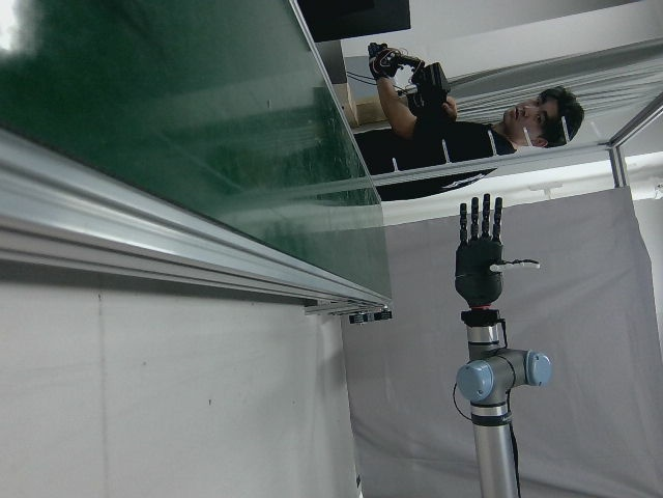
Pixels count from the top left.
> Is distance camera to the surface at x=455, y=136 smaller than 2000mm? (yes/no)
yes
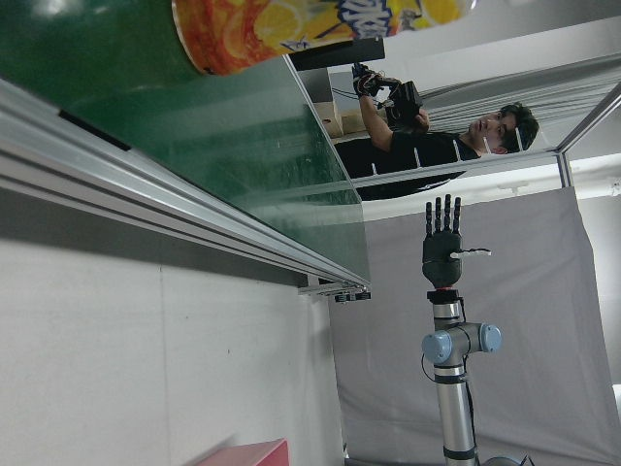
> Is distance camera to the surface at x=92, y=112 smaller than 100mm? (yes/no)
no
